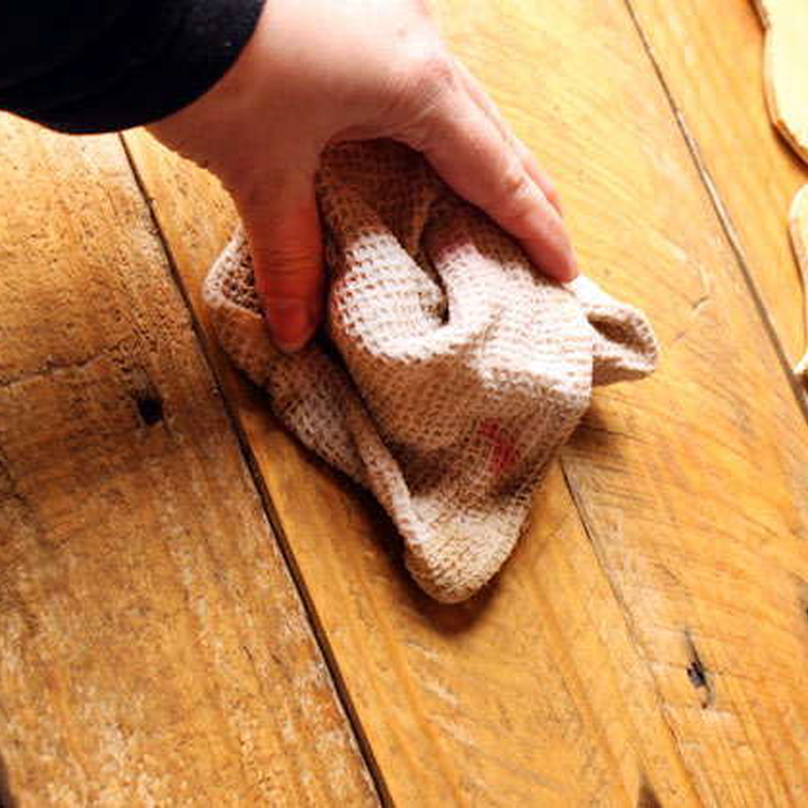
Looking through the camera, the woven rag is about 54 cm away.
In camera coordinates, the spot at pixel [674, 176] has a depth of 75 cm.
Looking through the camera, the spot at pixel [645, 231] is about 71 cm away.
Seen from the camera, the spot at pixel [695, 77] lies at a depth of 78 cm.
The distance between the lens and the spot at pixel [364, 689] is 55 cm.
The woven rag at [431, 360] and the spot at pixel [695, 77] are 31 cm apart.
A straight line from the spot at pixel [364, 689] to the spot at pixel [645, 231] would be 27 cm long.
